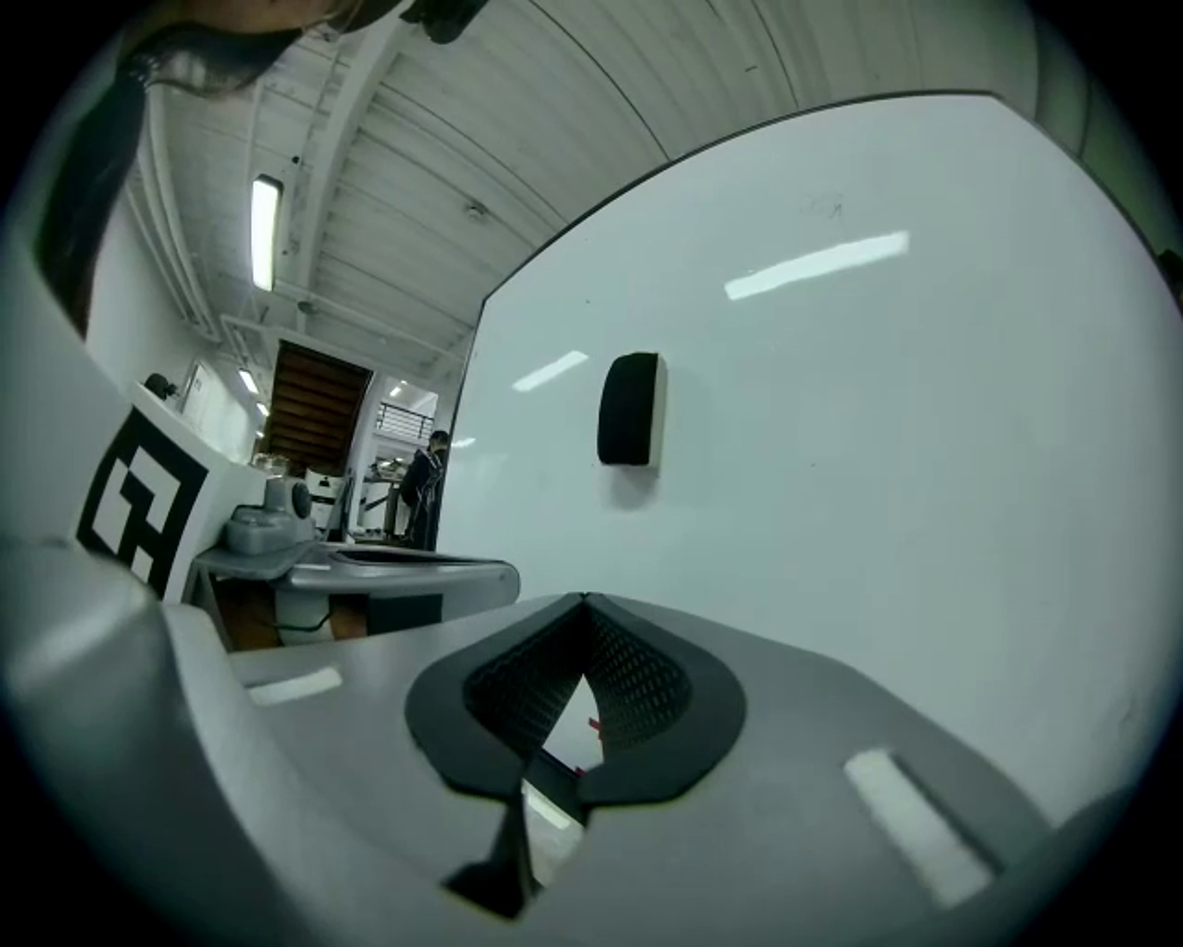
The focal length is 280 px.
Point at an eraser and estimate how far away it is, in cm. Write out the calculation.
Pixel: (629, 407)
Edge pixels: (627, 467), (636, 354)
Size in pixels = sqrt((636 - 627)^2 + (467 - 354)^2) = 113 px
Physical size: about 10.3 cm
Distance = focal length * physical size / size in pixels = 280 * 10.3 / 113 = 25.5 cm
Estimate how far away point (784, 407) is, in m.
0.184
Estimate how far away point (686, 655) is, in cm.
6.5
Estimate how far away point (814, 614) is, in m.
0.146
